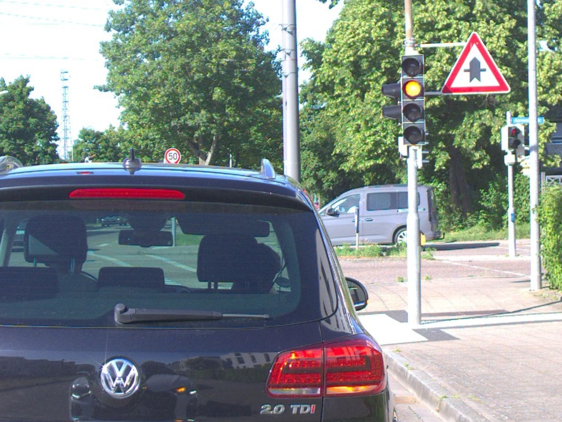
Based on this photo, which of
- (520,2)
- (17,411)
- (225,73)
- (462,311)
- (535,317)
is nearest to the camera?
(17,411)

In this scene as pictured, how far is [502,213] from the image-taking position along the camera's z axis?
5034 cm

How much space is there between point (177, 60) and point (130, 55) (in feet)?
15.5

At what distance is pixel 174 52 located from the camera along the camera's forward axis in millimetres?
66921

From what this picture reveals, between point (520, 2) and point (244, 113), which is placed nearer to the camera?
point (520, 2)

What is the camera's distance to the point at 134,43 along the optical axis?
6891 cm

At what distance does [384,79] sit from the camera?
4935 centimetres

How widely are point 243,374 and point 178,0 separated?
65338mm

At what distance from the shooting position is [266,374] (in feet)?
15.5

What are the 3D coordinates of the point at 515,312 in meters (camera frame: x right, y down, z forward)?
(3.11, 1.33, 21.55)

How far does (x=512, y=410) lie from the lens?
11317mm

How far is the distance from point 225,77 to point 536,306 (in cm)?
4661

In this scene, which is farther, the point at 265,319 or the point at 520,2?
the point at 520,2

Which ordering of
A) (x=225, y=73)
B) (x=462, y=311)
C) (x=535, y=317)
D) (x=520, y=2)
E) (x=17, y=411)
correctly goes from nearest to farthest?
(x=17, y=411), (x=535, y=317), (x=462, y=311), (x=520, y=2), (x=225, y=73)

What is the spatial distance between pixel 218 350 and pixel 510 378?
8.93 metres

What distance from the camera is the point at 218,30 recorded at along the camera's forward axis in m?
66.6

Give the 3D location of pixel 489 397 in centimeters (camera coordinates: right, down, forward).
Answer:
(157, 139, 1214)

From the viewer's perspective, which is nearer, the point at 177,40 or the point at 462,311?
the point at 462,311

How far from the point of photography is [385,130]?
163 feet

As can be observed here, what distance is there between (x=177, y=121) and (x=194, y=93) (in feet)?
4.68

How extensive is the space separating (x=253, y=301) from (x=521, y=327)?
570 inches

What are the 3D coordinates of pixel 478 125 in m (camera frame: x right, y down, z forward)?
(6.00, -2.58, 49.36)

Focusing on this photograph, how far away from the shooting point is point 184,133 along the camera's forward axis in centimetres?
6886
